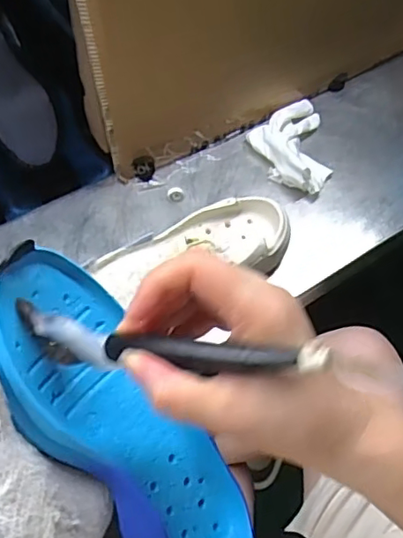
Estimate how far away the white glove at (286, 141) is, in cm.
67.6
